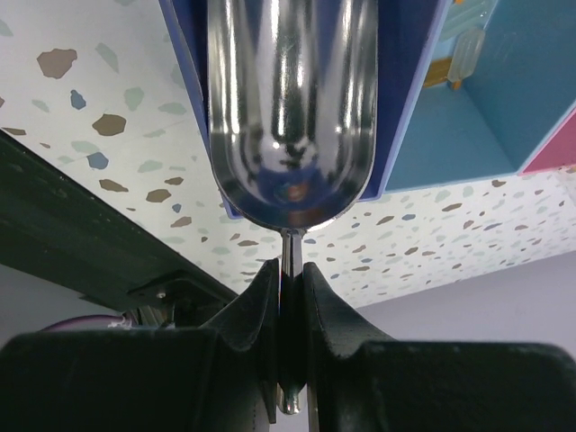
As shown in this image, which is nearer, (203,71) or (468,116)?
(203,71)

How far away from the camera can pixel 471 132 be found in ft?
0.607

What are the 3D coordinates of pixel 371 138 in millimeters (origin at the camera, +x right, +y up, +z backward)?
(25, 28, -117)

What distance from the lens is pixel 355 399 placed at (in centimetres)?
3.3

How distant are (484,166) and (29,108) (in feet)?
0.759

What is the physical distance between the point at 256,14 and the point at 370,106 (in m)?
0.043

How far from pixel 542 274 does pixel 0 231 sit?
2.459ft

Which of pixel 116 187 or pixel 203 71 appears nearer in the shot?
pixel 203 71

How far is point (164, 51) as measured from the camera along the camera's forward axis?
16.6 centimetres

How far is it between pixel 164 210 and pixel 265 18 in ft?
0.680

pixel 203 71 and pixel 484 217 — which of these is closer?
pixel 203 71

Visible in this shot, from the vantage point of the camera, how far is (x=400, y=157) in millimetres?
177

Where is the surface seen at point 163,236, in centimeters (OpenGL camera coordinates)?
(-11.4, -1.3, -30.6)

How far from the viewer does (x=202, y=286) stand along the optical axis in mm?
398

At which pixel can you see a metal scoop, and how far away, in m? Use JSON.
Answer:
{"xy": [290, 108], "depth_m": 0.108}

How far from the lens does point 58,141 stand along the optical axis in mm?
199

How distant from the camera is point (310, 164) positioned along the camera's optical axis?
4.61 inches

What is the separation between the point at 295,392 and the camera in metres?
0.108
